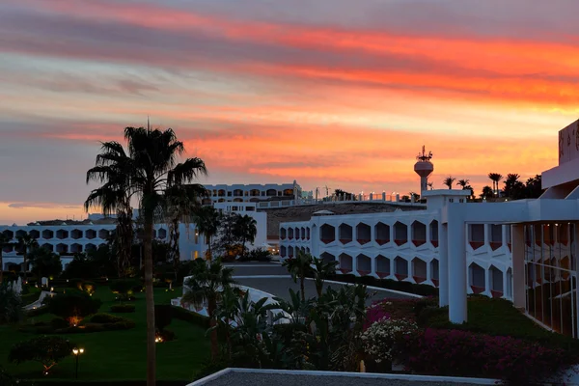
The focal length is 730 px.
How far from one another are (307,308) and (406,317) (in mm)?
4014

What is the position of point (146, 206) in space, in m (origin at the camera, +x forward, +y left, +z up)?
(23.45, 4.61, -0.45)

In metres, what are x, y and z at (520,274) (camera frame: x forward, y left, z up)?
(27.66, -8.76, -3.09)

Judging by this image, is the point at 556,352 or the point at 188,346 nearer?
the point at 556,352

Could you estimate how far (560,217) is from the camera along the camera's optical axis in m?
19.0

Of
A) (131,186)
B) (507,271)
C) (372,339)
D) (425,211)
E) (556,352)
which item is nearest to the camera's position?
(556,352)

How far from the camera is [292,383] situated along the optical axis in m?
16.6

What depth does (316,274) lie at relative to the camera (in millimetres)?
33656

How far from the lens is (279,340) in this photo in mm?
20734

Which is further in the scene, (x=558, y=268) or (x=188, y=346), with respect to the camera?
(x=188, y=346)

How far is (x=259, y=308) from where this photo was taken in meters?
22.8

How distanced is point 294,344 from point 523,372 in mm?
7370

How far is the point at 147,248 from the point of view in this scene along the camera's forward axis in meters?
23.8

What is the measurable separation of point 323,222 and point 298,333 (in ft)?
150

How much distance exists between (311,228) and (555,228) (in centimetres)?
4814

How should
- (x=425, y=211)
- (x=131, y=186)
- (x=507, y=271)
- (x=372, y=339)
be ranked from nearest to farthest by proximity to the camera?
(x=372, y=339)
(x=131, y=186)
(x=507, y=271)
(x=425, y=211)

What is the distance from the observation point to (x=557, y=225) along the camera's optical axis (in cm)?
2131

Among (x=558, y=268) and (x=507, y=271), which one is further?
(x=507, y=271)

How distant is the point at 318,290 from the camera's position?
30.5 m

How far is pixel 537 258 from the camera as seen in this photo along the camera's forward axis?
957 inches

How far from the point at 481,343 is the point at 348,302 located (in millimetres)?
5794

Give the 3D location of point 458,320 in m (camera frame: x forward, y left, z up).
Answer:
(21.34, -4.96, -3.74)

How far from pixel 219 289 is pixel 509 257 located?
1498cm
